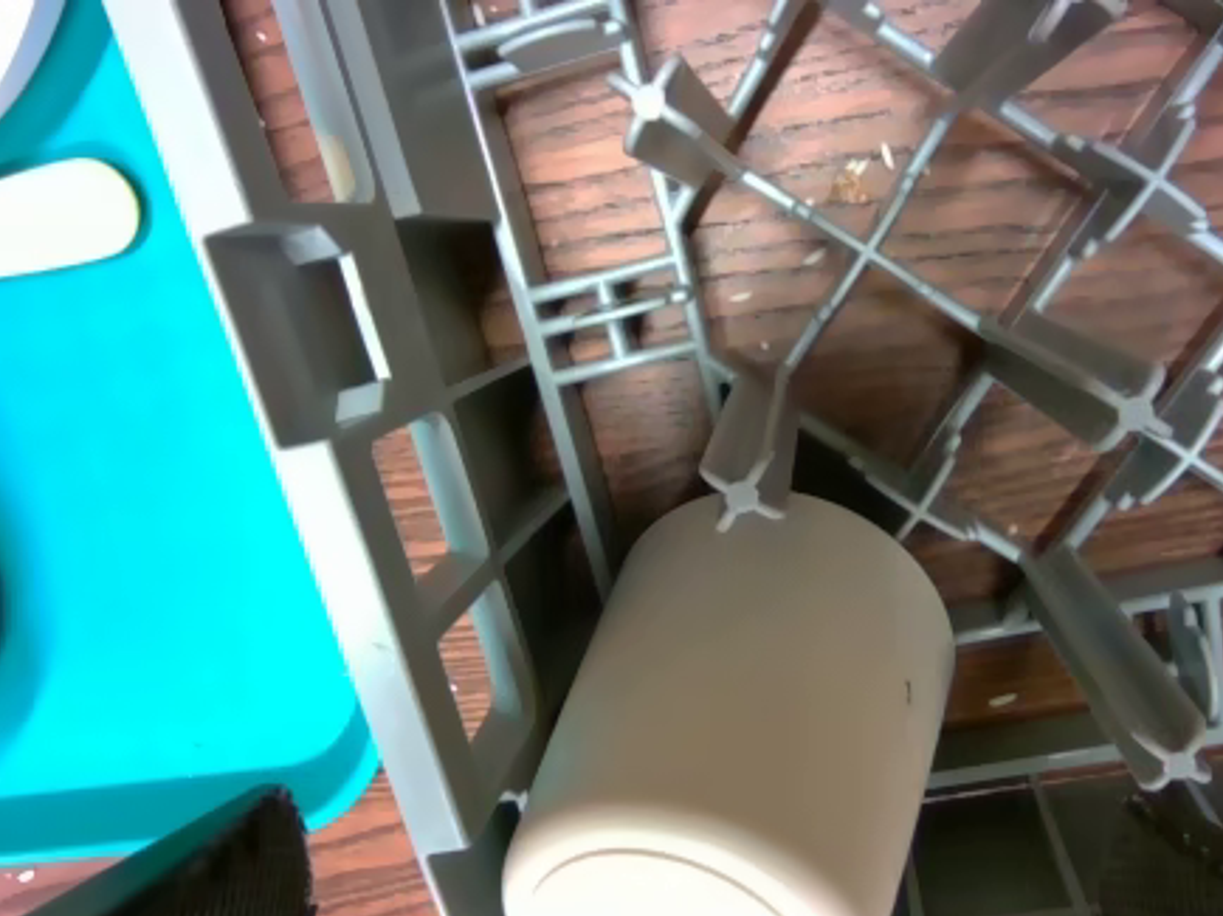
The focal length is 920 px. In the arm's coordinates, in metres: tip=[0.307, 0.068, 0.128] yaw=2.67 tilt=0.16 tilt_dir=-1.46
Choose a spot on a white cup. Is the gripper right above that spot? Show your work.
White cup: at (739, 762)
Where the gripper would land: (735, 603)
Gap right in the image ≈ 0.002 m
Gap up in the image ≈ -0.013 m
Image right, in the arm's axes = (cos(yaw), sin(yaw)) = (cos(2.67), sin(2.67)) = (-0.891, 0.454)
Image up, in the arm's axes = (-sin(yaw), cos(yaw)) = (-0.454, -0.891)
Move = gap right · image right + gap up · image up = 0.002 · (-0.891, 0.454) + (-0.013) · (-0.454, -0.891) = (0.004, 0.012) m
Target = tip + move = (0.307, 0.068) + (0.004, 0.012) = (0.311, 0.080) m
Distance to move = √(0.004² + 0.012²) = 0.013 m
Lined up (within 0.02 m)? 0.013 < 0.02, so yes
